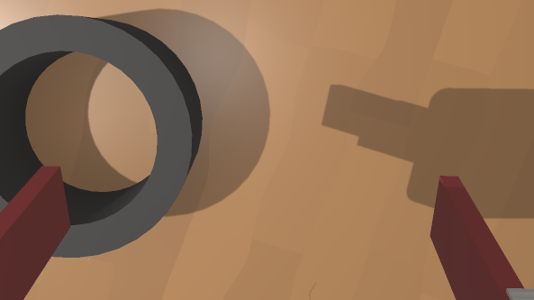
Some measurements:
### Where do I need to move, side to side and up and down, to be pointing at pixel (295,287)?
right 1.5 cm, down 12.5 cm

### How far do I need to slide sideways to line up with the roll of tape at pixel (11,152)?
left 12.2 cm

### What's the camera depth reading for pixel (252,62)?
26.5 cm

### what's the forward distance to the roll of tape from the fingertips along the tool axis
9.2 cm

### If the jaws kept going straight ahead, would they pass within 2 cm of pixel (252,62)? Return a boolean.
true

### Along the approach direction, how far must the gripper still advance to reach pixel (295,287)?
10.0 cm

